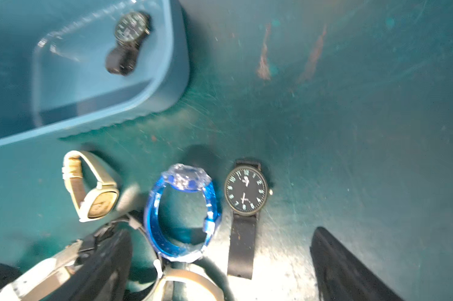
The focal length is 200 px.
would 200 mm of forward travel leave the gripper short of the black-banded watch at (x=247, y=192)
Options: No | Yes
No
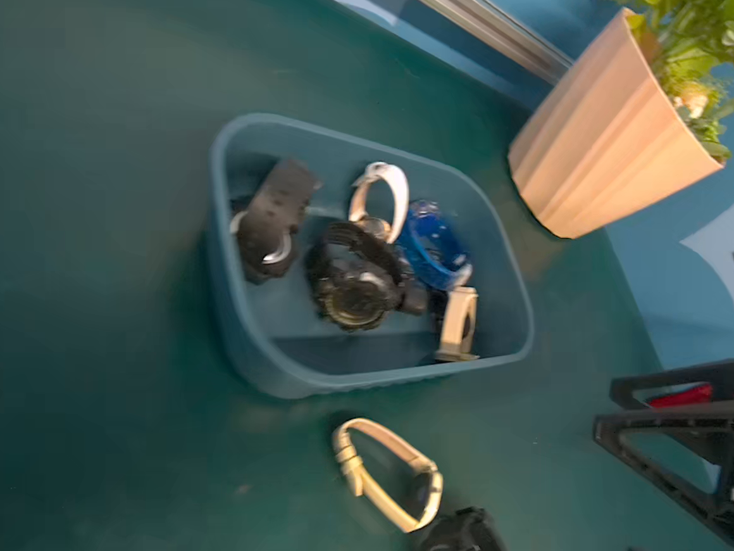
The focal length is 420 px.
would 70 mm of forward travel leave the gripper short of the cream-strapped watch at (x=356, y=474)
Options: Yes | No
Yes
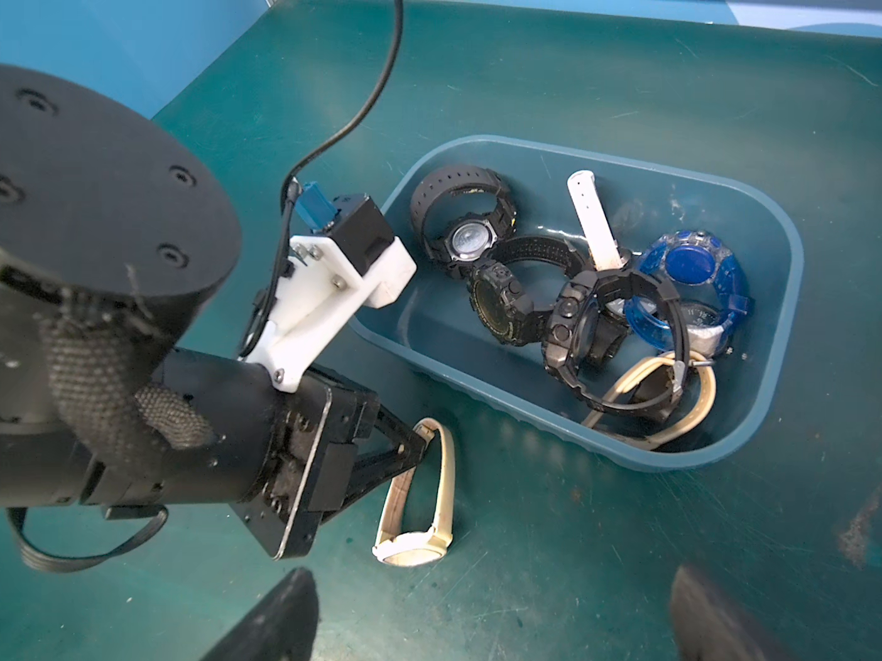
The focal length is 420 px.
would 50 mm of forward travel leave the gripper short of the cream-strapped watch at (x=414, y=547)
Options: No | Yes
Yes
